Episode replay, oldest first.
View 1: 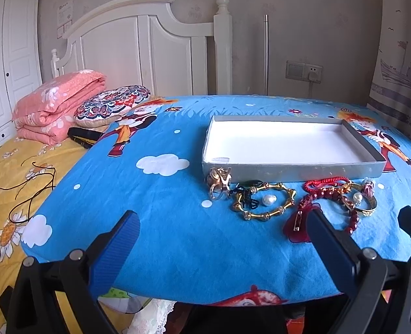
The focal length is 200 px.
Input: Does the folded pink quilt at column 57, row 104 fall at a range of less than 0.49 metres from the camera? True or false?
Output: False
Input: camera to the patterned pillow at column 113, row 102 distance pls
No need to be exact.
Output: I'd say 0.73 metres.
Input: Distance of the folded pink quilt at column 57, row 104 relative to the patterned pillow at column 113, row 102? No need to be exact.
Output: Straight line: 0.41 metres.
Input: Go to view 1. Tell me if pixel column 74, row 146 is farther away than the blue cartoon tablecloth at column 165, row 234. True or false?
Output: True
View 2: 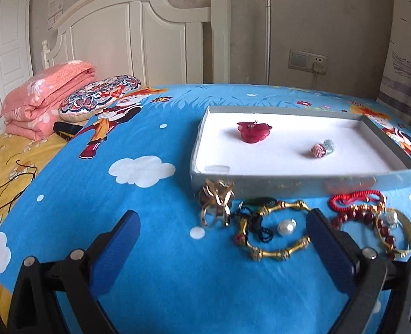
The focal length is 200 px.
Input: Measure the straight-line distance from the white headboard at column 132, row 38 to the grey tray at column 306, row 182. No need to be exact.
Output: About 1.07 metres apart.
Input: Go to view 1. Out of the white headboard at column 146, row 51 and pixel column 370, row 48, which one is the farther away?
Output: I'd go with the white headboard at column 146, row 51.
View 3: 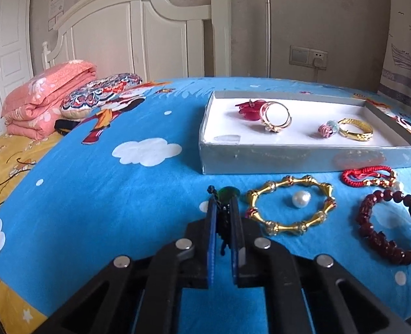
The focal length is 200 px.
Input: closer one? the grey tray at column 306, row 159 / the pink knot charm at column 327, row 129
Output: I'd say the grey tray.
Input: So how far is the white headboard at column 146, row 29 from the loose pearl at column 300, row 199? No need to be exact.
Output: roughly 1.05 metres
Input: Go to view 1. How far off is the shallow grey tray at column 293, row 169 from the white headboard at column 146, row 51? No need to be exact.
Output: Roughly 1.06 metres in a straight line.
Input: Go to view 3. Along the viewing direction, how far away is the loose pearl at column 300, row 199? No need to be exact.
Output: The camera is 0.14 metres from the loose pearl at column 300, row 199.
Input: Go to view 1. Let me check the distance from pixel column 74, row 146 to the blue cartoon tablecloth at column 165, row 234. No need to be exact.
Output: I'd say 0.85 metres.
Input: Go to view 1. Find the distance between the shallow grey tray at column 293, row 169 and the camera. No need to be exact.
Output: Maybe 0.25 metres.
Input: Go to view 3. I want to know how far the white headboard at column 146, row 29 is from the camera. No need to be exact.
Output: About 0.81 metres.
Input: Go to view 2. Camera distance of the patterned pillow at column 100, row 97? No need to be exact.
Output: The patterned pillow at column 100, row 97 sits about 0.62 metres away.
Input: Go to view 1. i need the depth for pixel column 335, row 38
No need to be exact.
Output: Around 0.65 metres.
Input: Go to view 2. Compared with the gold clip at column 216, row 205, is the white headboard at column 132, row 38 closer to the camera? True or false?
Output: False
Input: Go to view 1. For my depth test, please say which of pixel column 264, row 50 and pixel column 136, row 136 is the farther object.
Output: The farther one is pixel column 264, row 50.
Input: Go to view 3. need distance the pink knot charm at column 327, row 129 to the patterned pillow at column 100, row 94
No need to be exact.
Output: ~0.70 metres
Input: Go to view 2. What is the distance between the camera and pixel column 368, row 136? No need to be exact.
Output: Around 0.27 metres.
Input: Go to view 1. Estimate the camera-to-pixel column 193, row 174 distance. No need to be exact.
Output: Around 0.30 metres.
